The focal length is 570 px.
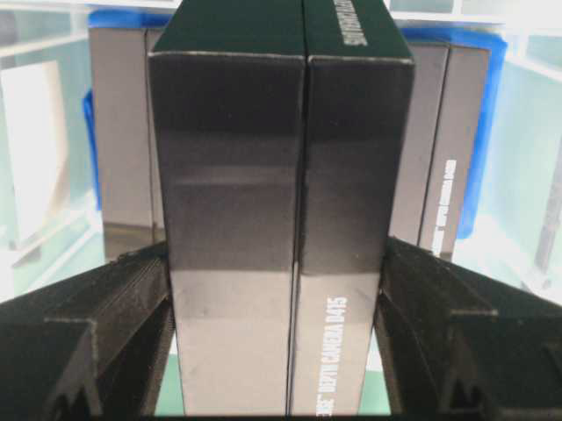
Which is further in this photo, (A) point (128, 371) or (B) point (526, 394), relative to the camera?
(A) point (128, 371)

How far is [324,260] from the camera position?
0.135 metres

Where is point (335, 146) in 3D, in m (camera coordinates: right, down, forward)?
(0.012, -0.015, 0.117)

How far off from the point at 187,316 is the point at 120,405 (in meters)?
0.032

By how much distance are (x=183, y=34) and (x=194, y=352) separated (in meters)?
0.081

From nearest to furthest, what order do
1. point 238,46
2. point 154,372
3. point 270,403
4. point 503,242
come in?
point 238,46
point 154,372
point 270,403
point 503,242

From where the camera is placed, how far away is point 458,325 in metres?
0.090

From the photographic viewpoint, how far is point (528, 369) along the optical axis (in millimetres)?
78

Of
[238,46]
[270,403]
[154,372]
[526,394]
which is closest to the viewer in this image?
[526,394]

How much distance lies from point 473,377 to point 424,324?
2.2cm

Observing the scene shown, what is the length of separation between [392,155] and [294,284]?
41 millimetres

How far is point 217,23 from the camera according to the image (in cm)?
12.0

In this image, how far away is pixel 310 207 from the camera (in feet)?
0.413

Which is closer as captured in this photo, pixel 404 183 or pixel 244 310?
pixel 244 310

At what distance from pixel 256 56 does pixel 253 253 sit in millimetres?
47

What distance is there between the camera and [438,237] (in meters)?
0.332

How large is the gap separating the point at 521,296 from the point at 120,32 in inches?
10.58

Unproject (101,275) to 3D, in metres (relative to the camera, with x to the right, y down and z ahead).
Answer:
(-0.036, 0.011, 0.117)

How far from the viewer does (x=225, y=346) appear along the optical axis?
0.150 metres

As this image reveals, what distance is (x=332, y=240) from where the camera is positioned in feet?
0.431

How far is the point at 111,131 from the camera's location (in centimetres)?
32.8

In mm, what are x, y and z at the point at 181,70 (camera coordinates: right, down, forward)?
(-18, -28, 106)

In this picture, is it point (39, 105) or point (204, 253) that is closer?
point (204, 253)
